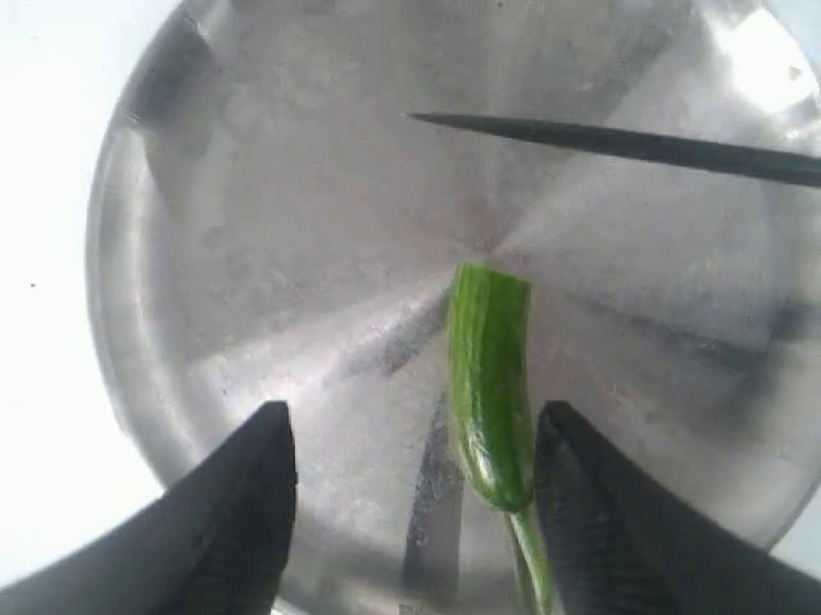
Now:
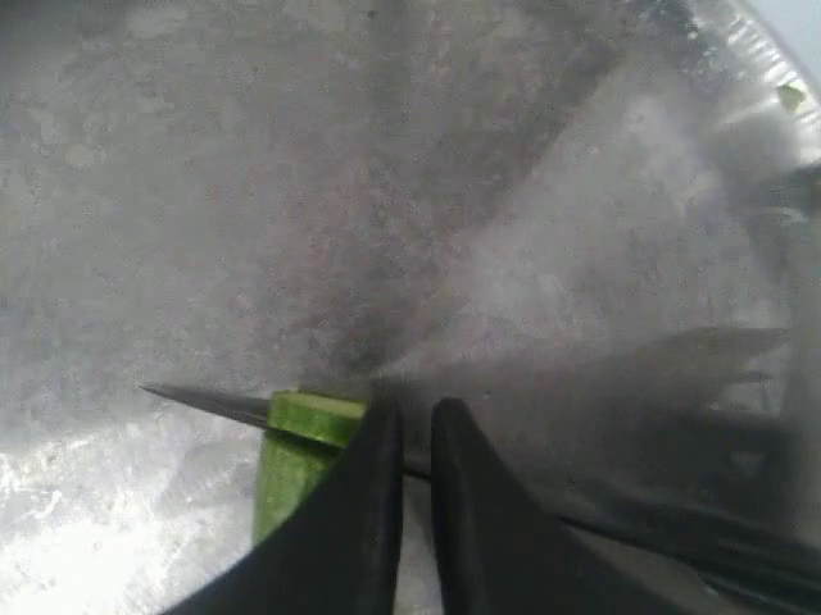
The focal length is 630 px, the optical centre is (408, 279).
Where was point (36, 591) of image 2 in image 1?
[275, 376]
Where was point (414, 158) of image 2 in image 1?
[526, 109]
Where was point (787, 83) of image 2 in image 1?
[792, 65]
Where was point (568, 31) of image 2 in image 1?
[638, 24]
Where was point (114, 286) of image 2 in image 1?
[324, 187]
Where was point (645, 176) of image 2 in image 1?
[689, 128]
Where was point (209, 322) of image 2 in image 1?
[385, 214]
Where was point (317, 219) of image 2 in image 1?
[458, 149]
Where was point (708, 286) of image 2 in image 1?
[729, 206]
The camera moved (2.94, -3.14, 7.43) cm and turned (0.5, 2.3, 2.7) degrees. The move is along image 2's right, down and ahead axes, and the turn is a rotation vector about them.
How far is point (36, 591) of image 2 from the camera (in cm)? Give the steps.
Same point in image 1: (275, 376)
Lens distortion: small
Corrected for the turn = (275, 376) rotated by (-0.5, -2.3, -2.7) degrees = (253, 389)
Parallax in x = 253 - 36 = 217 px
Pixels from centre = 253 - 408 = -155 px
Depth = (focal length · move right - pixels from centre · move ahead) / parallax = (630 · 2.94 - (-155) · 7.43) / 217 = (1852.2 - (-1151.65)) / 217 = 3003.85 / 217 = 13.8 cm
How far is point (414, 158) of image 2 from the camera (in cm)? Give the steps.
Same point in image 1: (526, 109)
Lens distortion: small
Corrected for the turn = (526, 109) rotated by (-0.5, -2.3, -2.7) degrees = (492, 111)
Parallax in x = 492 - 414 = 78 px
Pixels from centre = 492 - 408 = 84 px
Depth = (focal length · move right - pixels from centre · move ahead) / parallax = (630 · 2.94 - 84 · 7.43) / 78 = (1852.2 - 624.12) / 78 = 1228.08 / 78 = 15.7 cm
